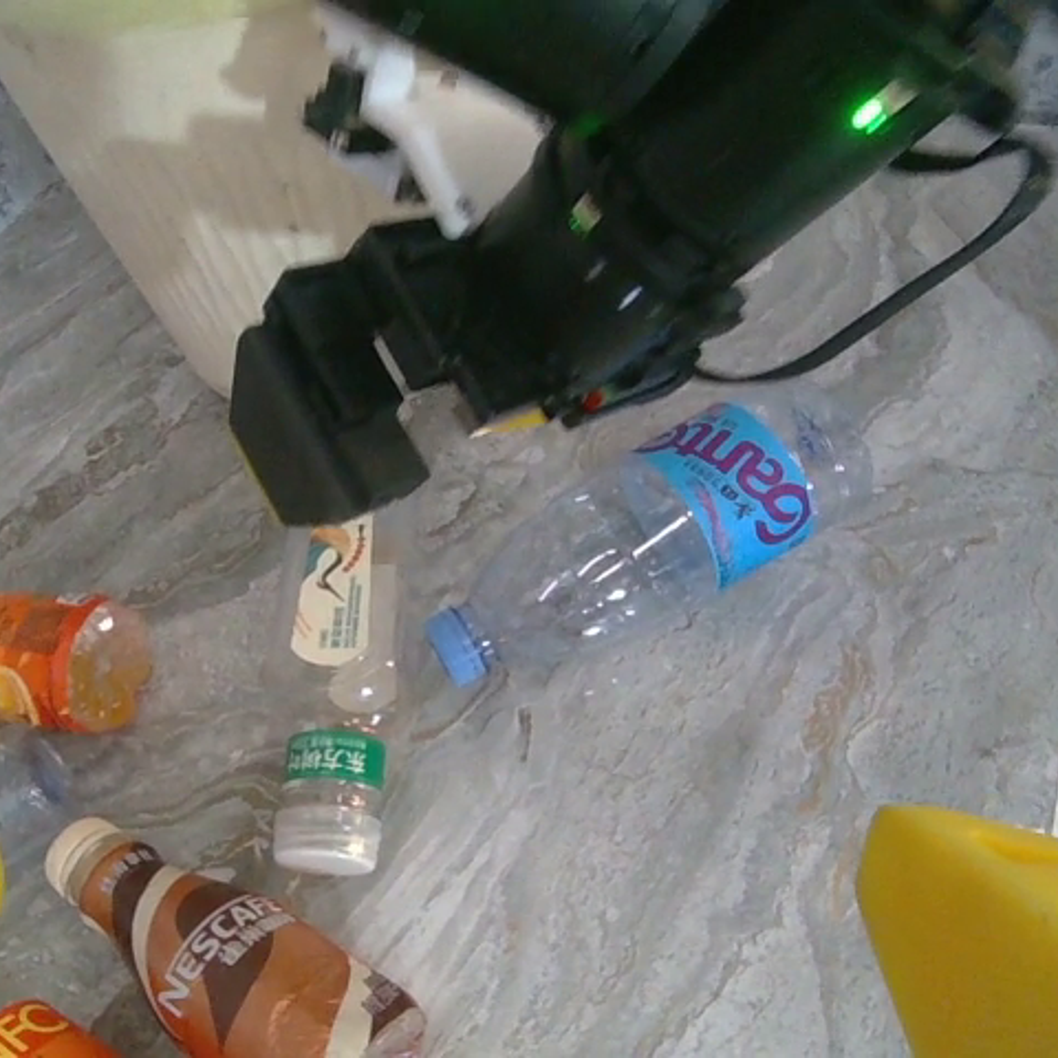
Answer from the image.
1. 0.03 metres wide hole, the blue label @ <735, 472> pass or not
nope
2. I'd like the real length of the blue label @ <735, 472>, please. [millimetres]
66 millimetres
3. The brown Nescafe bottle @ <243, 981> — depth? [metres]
0.28 metres
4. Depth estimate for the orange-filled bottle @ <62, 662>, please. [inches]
14 inches
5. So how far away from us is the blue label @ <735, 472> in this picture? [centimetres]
34 centimetres
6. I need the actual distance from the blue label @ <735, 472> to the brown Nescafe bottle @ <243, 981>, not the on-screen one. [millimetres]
258 millimetres
